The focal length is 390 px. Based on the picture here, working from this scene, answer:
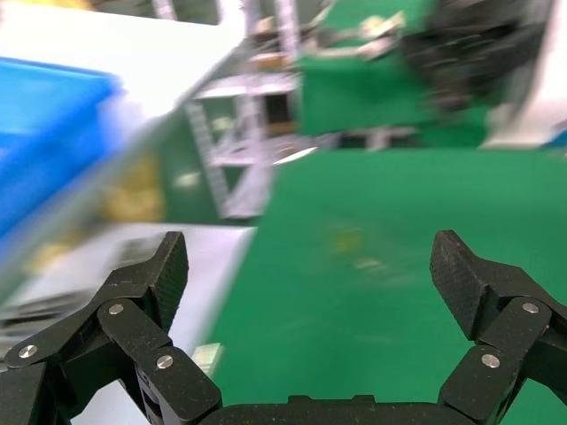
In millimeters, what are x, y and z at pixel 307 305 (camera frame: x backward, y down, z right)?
(-544, 132, 34)

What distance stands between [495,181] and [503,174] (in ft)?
0.095

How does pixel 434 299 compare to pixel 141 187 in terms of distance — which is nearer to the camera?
pixel 434 299

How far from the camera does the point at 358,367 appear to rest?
1.508ft

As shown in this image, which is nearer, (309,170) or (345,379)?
(345,379)

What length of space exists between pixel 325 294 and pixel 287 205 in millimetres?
229

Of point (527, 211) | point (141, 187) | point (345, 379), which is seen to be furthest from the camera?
point (141, 187)

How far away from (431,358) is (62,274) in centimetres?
75.4

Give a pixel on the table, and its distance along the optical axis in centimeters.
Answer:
[401,256], 59.8 centimeters

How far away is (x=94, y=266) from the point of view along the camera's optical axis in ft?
2.734

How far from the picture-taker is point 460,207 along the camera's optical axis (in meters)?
0.670

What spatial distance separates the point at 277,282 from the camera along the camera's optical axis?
585 mm

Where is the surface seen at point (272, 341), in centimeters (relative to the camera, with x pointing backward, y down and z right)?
(-50.3, 16.9, -1.5)

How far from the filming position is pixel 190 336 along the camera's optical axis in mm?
652

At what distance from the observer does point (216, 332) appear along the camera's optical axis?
52.5 cm

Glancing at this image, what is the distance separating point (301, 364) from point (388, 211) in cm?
33.0

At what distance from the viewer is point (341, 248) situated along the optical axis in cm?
62.9

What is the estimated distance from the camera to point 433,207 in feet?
2.226
